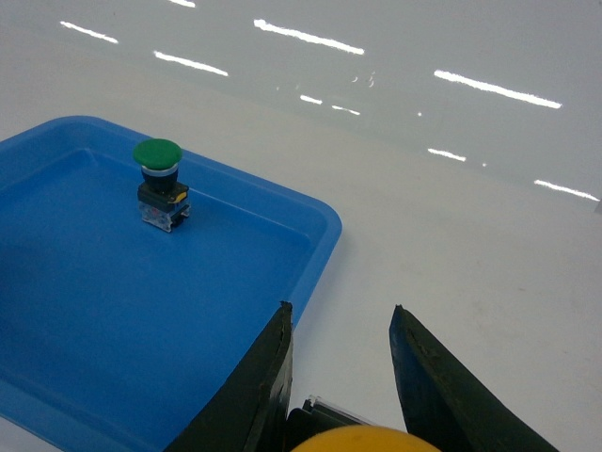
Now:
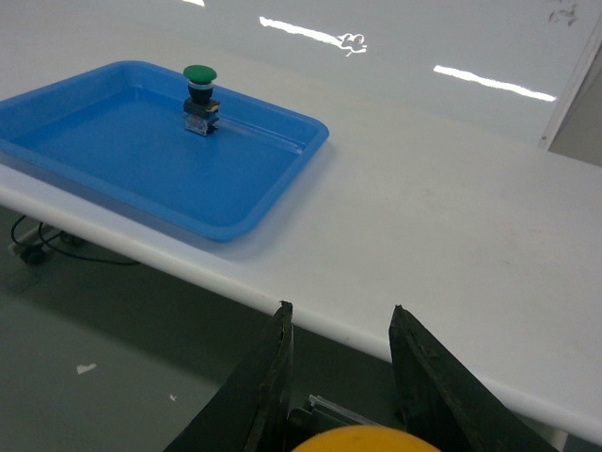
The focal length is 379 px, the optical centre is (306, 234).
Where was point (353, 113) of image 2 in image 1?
[368, 174]
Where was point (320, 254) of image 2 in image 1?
out of view
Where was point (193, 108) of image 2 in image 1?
[150, 198]
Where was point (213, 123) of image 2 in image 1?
[182, 212]
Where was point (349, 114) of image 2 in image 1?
[364, 176]
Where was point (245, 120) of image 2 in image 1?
[227, 199]
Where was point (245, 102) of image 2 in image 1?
[228, 177]
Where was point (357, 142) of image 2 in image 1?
[378, 224]
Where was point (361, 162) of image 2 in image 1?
[385, 260]
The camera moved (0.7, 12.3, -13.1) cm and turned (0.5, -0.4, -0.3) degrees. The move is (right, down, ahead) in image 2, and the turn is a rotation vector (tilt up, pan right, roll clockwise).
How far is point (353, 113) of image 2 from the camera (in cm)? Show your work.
Same point in image 1: (368, 174)
Lens distortion: small
Without the rotation = (368, 174) rotated by (-0.5, 0.4, 0.3) degrees = (371, 178)
Disparity in y = 178 - 113 = 65 px
Pixels from centre = 178 - 234 = -56 px
Depth = (focal length * move down - pixels from centre * move ahead) / disparity = (379 * 12.3 - (-56) * (-13.1)) / 65 = (4661.7 - 733.6) / 65 = 3928.1 / 65 = 60.4 cm
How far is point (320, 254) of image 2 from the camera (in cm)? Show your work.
Same point in image 1: out of view, so can't triangulate
Estimated depth: about 36.0 cm
